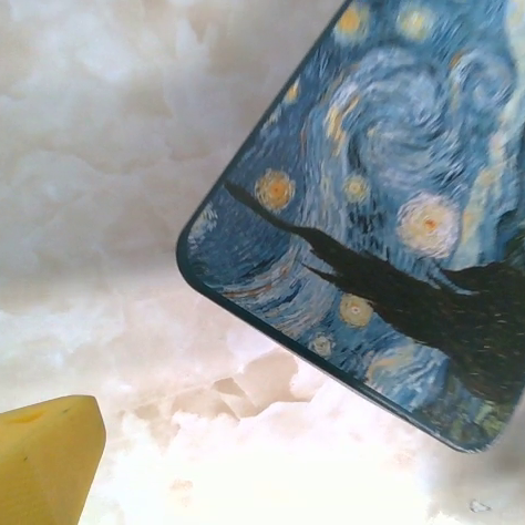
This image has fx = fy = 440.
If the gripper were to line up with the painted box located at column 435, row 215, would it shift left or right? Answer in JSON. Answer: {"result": "right"}
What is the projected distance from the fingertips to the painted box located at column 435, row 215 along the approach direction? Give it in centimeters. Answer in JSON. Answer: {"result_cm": 7.6}
